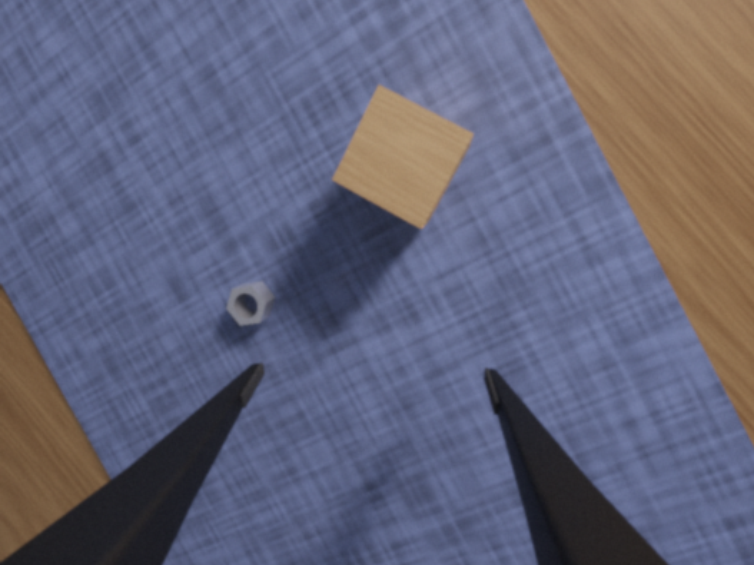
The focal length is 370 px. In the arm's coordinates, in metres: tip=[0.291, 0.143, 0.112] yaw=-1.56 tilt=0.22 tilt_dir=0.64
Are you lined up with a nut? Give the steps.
Nut: at (243, 309)
Going straight down, the gripper lands at: (391, 333)
Error right in the picture ≈ -0.065 m
Error up in the picture ≈ 0.007 m
Picture right, in the arm's axes = (cos(yaw), sin(yaw)) = (cos(-1.56), sin(-1.56)) = (0.011, -1.000)
Picture up, in the arm's axes = (-sin(yaw), cos(yaw)) = (1.000, 0.011)
Move = error right × picture right + error up × picture up = -0.065 × (0.011, -1.000) + 0.007 × (1.000, 0.011) = (0.006, 0.065) m
New position = tip + move = (0.291, 0.143) + (0.006, 0.065) = (0.297, 0.208) m
Length of the move = √(0.006² + 0.065²) = 0.065 m
Lined up (within 0.02 m)? 0.065 ≥ 0.02, so no
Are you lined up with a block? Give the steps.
Block: at (402, 156)
Going straight down, the gripper lands at: (391, 333)
Error right in the picture ≈ 0.009 m
Error up in the picture ≈ 0.070 m
Picture right, in the arm's axes = (cos(yaw), sin(yaw)) = (cos(-1.56), sin(-1.56)) = (0.011, -1.000)
Picture up, in the arm's axes = (-sin(yaw), cos(yaw)) = (1.000, 0.011)
Move = error right × picture right + error up × picture up = 0.009 × (0.011, -1.000) + 0.070 × (1.000, 0.011) = (0.070, -0.008) m
New position = tip + move = (0.291, 0.143) + (0.070, -0.008) = (0.361, 0.135) m
Length of the move = √(0.070² + (-0.008)²) = 0.070 m
Lined up (within 0.02 m)? 0.070 ≥ 0.02, so no
